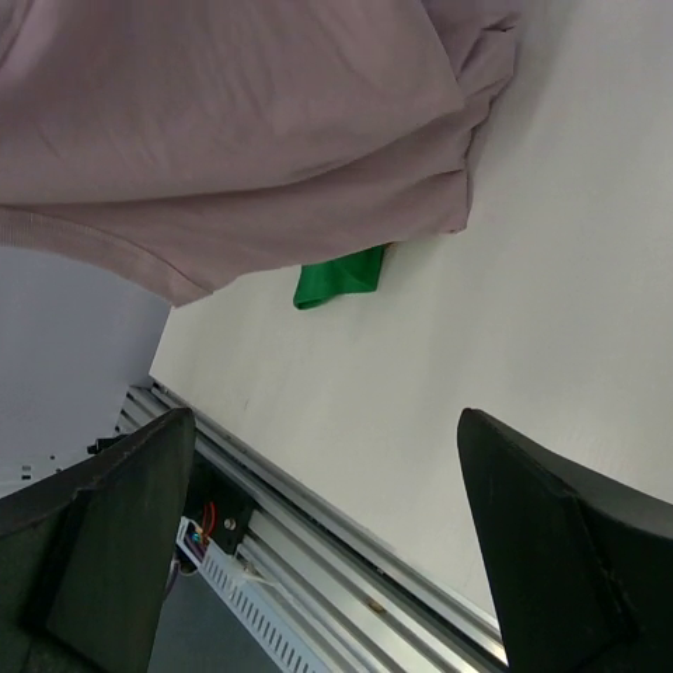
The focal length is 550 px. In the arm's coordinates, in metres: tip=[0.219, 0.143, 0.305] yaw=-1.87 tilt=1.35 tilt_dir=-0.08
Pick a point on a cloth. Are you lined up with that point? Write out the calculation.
Cloth: pixel (181, 146)
Where the gripper would land if lowered straight down: (656, 497)
Offset right in the image ~ -0.132 m
Offset up in the image ~ 0.188 m
Image right, in the arm's axes = (cos(yaw), sin(yaw)) = (cos(-1.87), sin(-1.87)) = (-0.295, -0.956)
Image up, in the arm's axes = (-sin(yaw), cos(yaw)) = (0.956, -0.295)
Move = offset right * image right + offset up * image up = -0.132 * (-0.295, -0.956) + 0.188 * (0.956, -0.295) = (0.219, 0.071) m
Goal = tip + move = (0.219, 0.143) + (0.219, 0.071) = (0.438, 0.214) m
Length of the move = sqrt(0.219**2 + 0.071**2) = 0.230 m
Lined up (within 0.02 m)? 0.230 >= 0.02, so no
